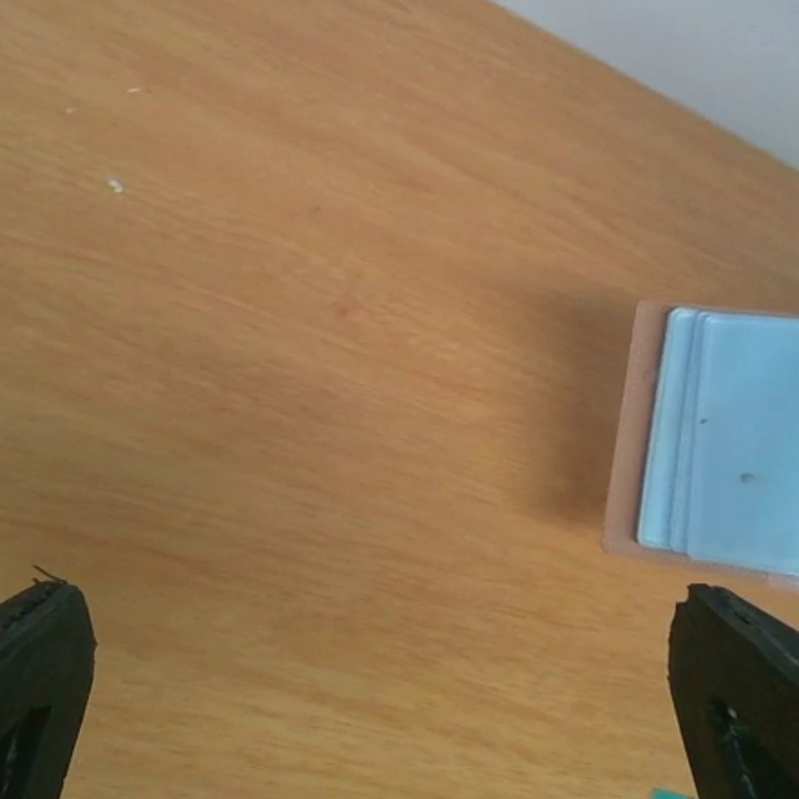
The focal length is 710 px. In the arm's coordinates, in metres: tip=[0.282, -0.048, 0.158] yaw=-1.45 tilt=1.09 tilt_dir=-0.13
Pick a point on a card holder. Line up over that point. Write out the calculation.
Card holder: at (772, 444)
Where the gripper would land: (163, 738)
Error right in the image ≈ 0.181 m
Error up in the image ≈ 0.097 m
Image right, in the arm's axes = (cos(yaw), sin(yaw)) = (cos(-1.45), sin(-1.45)) = (0.121, -0.993)
Image up, in the arm's axes = (-sin(yaw), cos(yaw)) = (0.993, 0.121)
Move = error right × image right + error up × image up = 0.181 × (0.121, -0.993) + 0.097 × (0.993, 0.121) = (0.118, -0.168) m
New position = tip + move = (0.282, -0.048) + (0.118, -0.168) = (0.400, -0.216) m
Length of the move = √(0.118² + (-0.168)²) = 0.205 m
Lined up to begin with (within 0.02 m)? 0.205 ≥ 0.02, so no
